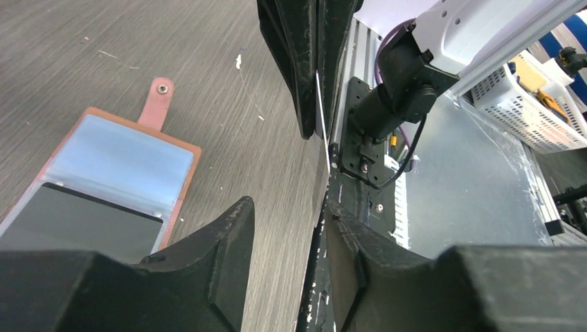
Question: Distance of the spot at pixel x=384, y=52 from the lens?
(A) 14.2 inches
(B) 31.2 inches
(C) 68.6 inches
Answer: A

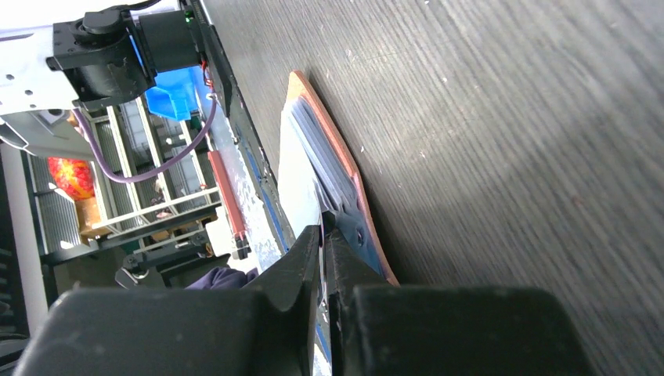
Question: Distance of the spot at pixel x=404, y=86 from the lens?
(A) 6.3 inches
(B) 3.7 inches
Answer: B

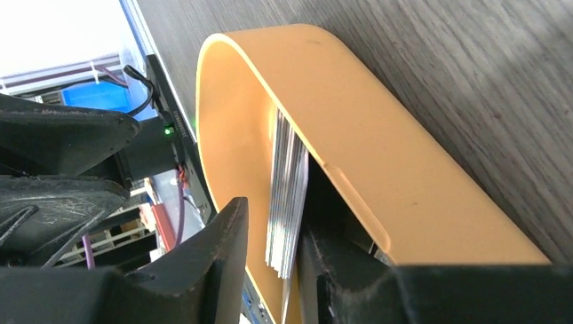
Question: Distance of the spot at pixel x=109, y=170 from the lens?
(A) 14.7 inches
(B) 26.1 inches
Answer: A

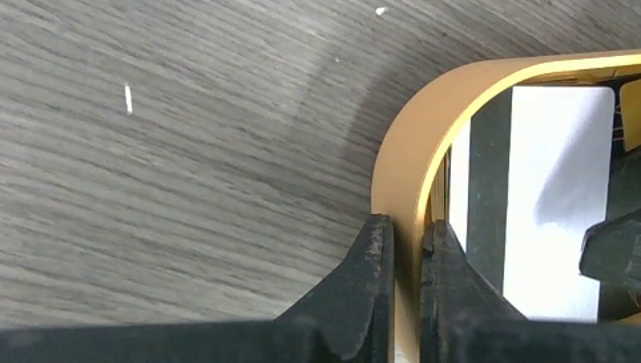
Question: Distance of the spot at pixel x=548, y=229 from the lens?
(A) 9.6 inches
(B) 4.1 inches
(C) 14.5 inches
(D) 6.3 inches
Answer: D

